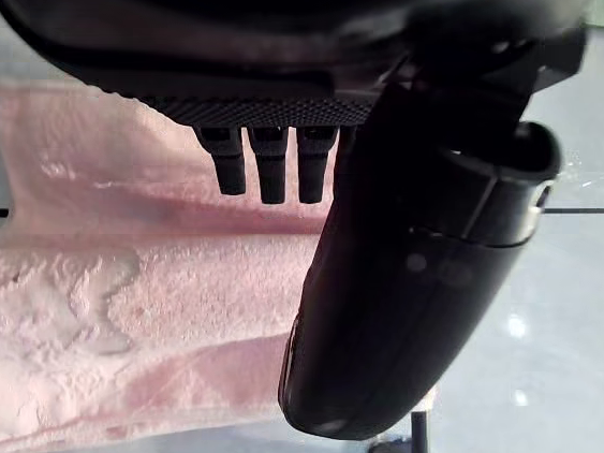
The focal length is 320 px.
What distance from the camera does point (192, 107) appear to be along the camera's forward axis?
70mm

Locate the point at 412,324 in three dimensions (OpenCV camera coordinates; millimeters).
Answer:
(17, 15, 48)

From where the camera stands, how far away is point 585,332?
1.036 ft

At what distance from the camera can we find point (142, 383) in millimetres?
224

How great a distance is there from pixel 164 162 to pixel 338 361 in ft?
0.651

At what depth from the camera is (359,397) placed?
0.059 m

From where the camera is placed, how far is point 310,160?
0.457ft

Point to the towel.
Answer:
[89, 325]

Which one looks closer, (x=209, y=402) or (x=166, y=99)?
(x=166, y=99)

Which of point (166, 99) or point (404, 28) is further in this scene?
point (166, 99)

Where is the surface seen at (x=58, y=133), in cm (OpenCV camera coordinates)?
(-16.1, -6.1, 22.6)

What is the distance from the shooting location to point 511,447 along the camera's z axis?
0.973 ft

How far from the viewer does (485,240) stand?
0.041 meters

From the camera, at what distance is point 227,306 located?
20.0cm

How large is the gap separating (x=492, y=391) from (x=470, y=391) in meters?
0.024

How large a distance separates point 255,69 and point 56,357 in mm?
218

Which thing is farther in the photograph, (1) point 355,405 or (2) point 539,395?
(2) point 539,395

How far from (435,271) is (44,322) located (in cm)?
20.9
